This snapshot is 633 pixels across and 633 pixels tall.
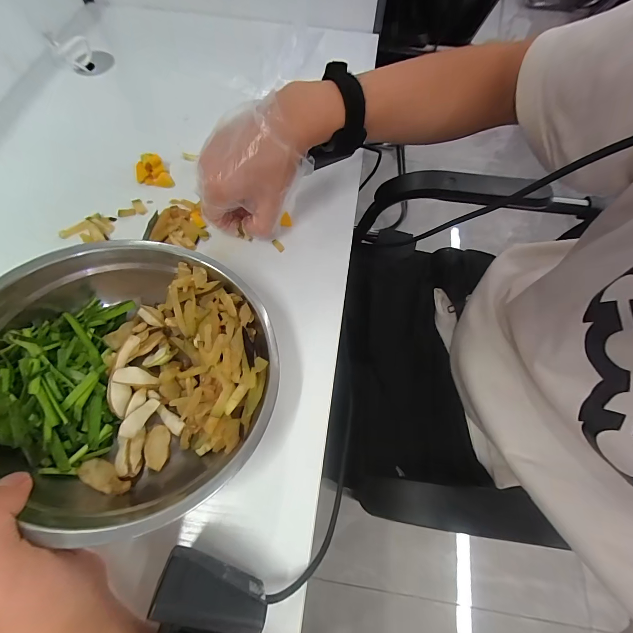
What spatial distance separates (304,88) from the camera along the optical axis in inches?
10.55

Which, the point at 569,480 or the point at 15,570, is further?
the point at 569,480

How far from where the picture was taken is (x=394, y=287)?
0.48 meters

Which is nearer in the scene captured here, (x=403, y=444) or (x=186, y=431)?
(x=186, y=431)

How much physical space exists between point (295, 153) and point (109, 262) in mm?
178

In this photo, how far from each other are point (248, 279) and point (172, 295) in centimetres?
7.8

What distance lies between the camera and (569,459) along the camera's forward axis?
0.25 m

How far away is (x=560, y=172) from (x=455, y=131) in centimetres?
16.7

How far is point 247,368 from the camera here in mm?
225

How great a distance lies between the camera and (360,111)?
0.27 metres

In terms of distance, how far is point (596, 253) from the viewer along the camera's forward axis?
27.0 centimetres

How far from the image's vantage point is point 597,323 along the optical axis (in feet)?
0.81

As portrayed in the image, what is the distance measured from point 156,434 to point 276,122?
268 millimetres

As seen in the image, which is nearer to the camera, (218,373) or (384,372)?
(218,373)

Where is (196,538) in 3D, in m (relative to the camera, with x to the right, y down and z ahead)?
(-0.089, 0.165, 0.228)

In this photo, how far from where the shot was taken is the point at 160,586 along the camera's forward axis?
187 mm

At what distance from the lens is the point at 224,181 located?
26.6 cm

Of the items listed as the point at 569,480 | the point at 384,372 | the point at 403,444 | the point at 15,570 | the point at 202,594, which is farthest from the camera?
the point at 384,372

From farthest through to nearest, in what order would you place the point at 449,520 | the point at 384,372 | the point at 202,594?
the point at 384,372
the point at 449,520
the point at 202,594

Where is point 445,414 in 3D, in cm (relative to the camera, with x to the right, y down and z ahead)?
(18.3, 13.9, 43.6)

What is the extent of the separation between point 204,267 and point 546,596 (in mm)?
1116

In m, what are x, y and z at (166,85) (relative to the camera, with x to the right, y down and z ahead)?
(-0.248, -0.383, 0.509)

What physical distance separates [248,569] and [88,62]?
670mm
